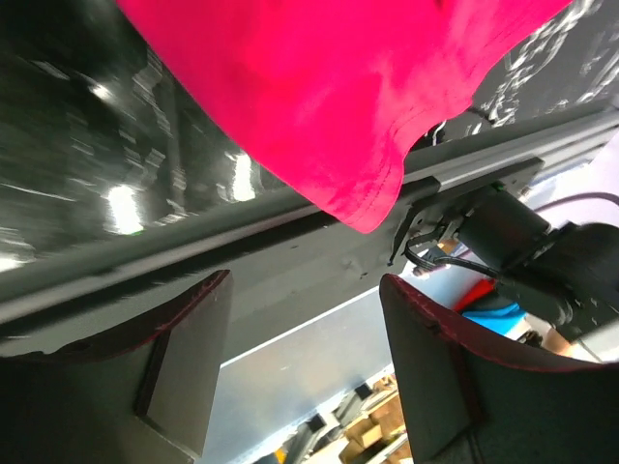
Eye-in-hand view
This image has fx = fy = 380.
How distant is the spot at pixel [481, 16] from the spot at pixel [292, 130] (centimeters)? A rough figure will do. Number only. 11
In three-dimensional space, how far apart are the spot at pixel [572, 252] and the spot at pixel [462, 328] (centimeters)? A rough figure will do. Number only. 25
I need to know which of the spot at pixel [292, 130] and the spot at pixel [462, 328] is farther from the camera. spot at pixel [292, 130]
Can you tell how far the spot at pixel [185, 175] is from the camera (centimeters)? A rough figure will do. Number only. 16
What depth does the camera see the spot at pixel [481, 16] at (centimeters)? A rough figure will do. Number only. 18
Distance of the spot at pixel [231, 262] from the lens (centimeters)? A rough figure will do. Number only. 22
